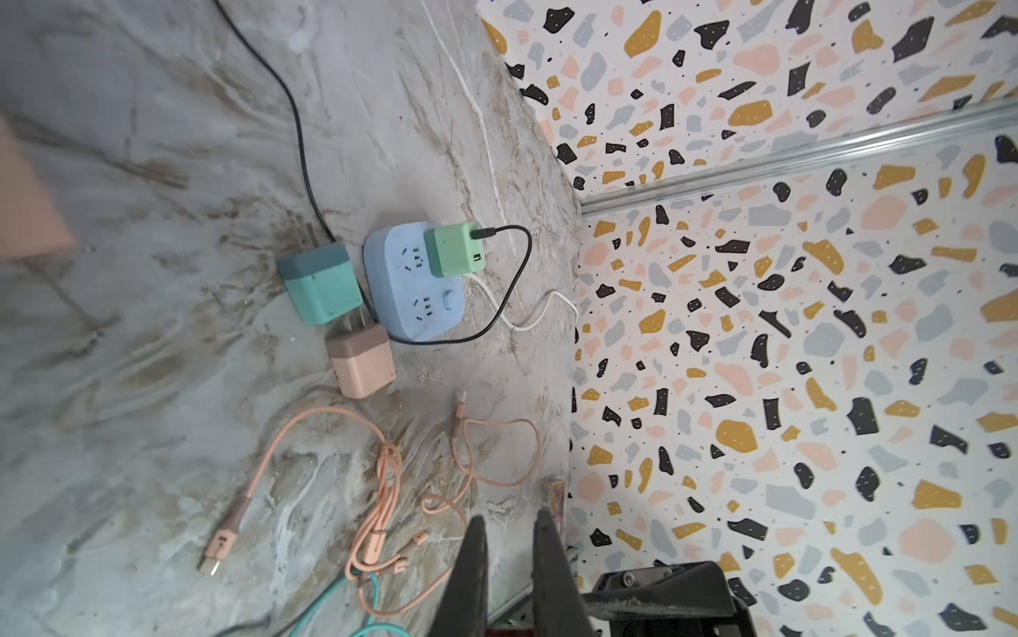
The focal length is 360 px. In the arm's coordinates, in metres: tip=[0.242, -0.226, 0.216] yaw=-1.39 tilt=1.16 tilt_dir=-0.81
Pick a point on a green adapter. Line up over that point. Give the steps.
Green adapter: at (454, 250)
Spot straight below the gripper: (168, 446)
Error right in the picture ≈ 0.163 m
Error up in the picture ≈ 0.128 m
Picture right, in the arm's axes = (cos(yaw), sin(yaw)) = (cos(-1.39), sin(-1.39)) = (0.180, -0.984)
Picture up, in the arm's axes = (-sin(yaw), cos(yaw)) = (0.984, 0.180)
Move = error right × picture right + error up × picture up = 0.163 × (0.180, -0.984) + 0.128 × (0.984, 0.180) = (0.155, -0.137) m
New position = tip + move = (0.242, -0.226) + (0.155, -0.137) = (0.397, -0.363) m
Length of the move = √(0.155² + (-0.137)²) = 0.207 m
Lined up before moving (within 0.02 m)? 0.207 ≥ 0.02, so no
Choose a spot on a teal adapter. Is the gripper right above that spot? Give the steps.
Teal adapter: at (316, 273)
Spot straight below the gripper: (168, 446)
Error right in the picture ≈ 0.062 m
Error up in the picture ≈ 0.095 m
Picture right, in the arm's axes = (cos(yaw), sin(yaw)) = (cos(-1.39), sin(-1.39)) = (0.180, -0.984)
Picture up, in the arm's axes = (-sin(yaw), cos(yaw)) = (0.984, 0.180)
Move = error right × picture right + error up × picture up = 0.062 × (0.180, -0.984) + 0.095 × (0.984, 0.180) = (0.105, -0.044) m
New position = tip + move = (0.242, -0.226) + (0.105, -0.044) = (0.347, -0.270) m
Length of the move = √(0.105² + (-0.044)²) = 0.114 m
Lined up (within 0.02 m)? 0.114 ≥ 0.02, so no
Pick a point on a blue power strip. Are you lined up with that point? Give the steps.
Blue power strip: at (419, 301)
Spot straight below the gripper: (168, 446)
Error right in the picture ≈ 0.154 m
Error up in the picture ≈ 0.088 m
Picture right, in the arm's axes = (cos(yaw), sin(yaw)) = (cos(-1.39), sin(-1.39)) = (0.180, -0.984)
Picture up, in the arm's axes = (-sin(yaw), cos(yaw)) = (0.984, 0.180)
Move = error right × picture right + error up × picture up = 0.154 × (0.180, -0.984) + 0.088 × (0.984, 0.180) = (0.114, -0.136) m
New position = tip + move = (0.242, -0.226) + (0.114, -0.136) = (0.356, -0.362) m
Length of the move = √(0.114² + (-0.136)²) = 0.177 m
Lined up (within 0.02 m)? 0.177 ≥ 0.02, so no
